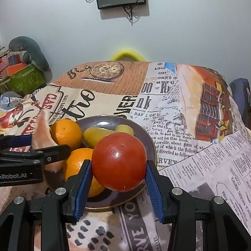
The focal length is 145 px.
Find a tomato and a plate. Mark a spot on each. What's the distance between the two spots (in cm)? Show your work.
Tomato: at (119, 161), depth ≈ 9.9 cm
Plate: at (144, 135), depth ≈ 26.0 cm
Gap across the image ≈ 5.0 cm
Depth gap = 26.0 − 9.9 = 16.1 cm
Total distance = √(gap across the image² + depth gap²) = √(5.0² + 16.1²) = 16.9 cm
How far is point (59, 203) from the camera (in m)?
0.06
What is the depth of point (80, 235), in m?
0.15
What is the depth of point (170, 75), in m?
0.43
